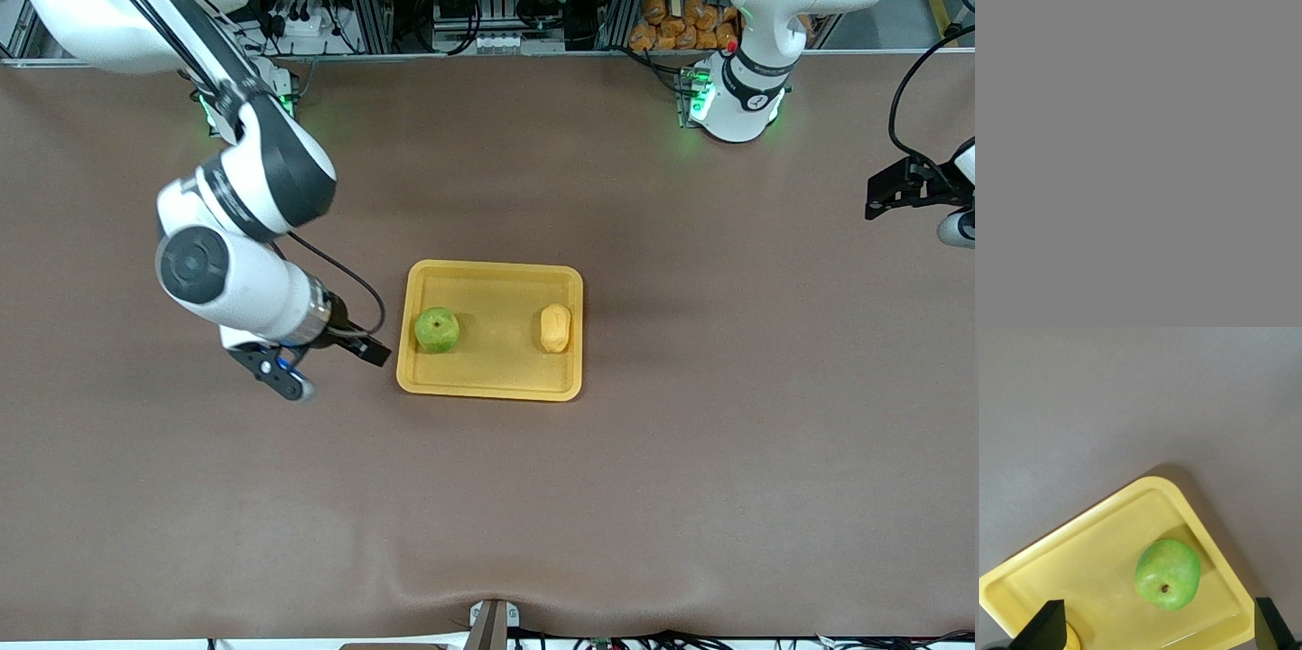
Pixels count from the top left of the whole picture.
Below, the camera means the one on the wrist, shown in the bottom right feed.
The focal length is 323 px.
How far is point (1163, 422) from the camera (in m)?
0.374
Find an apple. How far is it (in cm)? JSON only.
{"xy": [1167, 573], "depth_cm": 35.8}
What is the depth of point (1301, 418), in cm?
36.1
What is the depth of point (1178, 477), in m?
0.395
